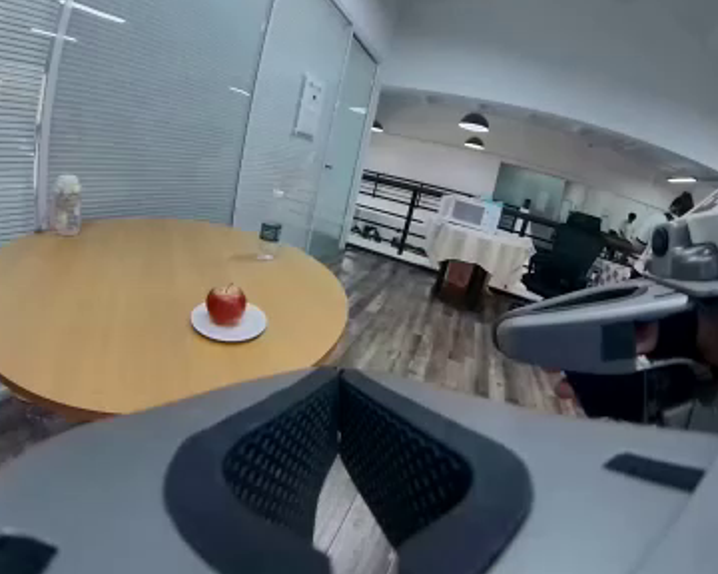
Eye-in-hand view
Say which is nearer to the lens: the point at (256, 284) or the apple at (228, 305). the apple at (228, 305)
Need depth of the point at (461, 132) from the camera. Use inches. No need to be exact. ~167 inches
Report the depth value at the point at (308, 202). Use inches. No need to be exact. ~99 inches
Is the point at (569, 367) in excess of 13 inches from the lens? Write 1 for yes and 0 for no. 0
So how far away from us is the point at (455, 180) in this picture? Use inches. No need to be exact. ~177 inches
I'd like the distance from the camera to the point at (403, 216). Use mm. ~3777 millimeters
